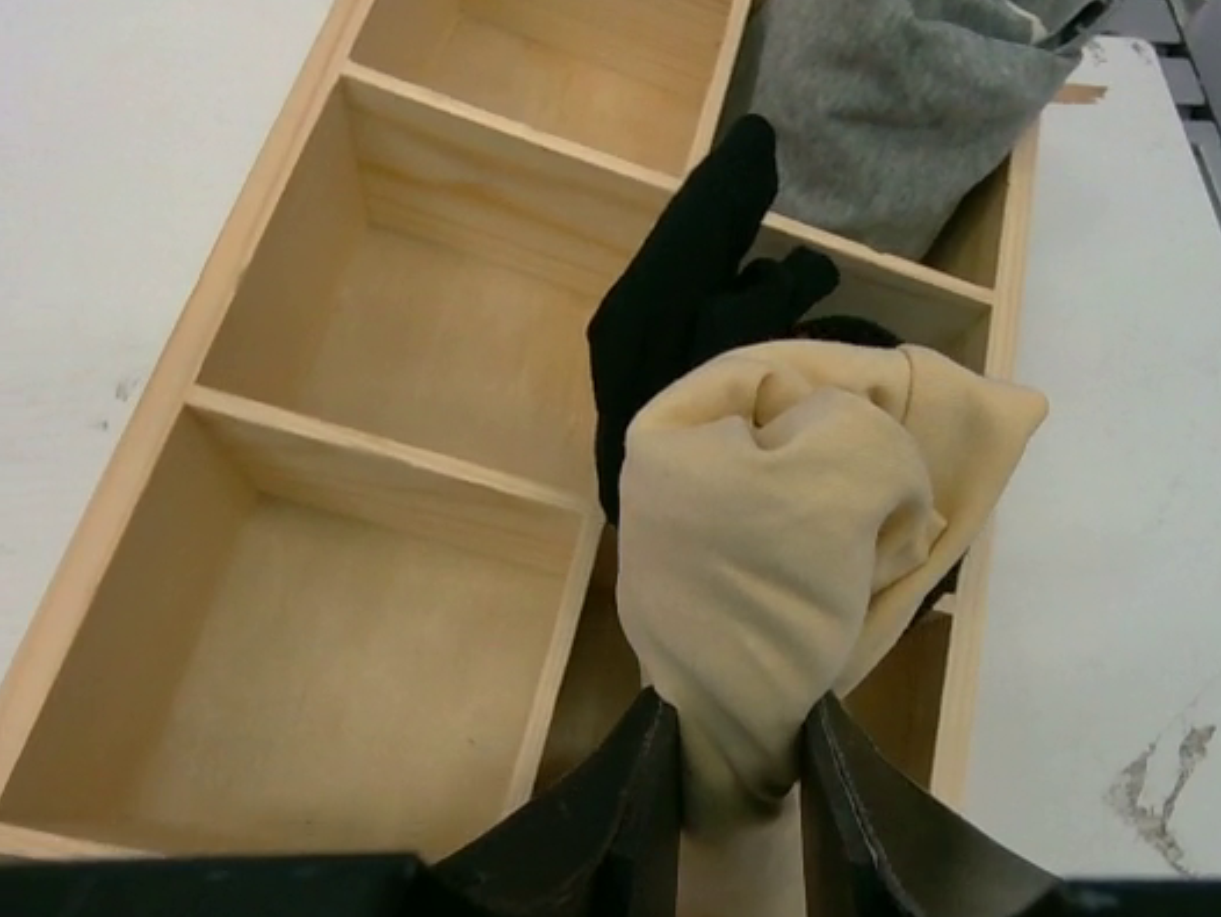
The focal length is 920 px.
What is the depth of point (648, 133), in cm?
25.0
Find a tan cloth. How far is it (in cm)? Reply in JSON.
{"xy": [808, 484], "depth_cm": 11.1}
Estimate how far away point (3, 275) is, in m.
0.198
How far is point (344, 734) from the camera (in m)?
0.190
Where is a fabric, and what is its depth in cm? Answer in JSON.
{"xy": [897, 89], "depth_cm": 18.4}
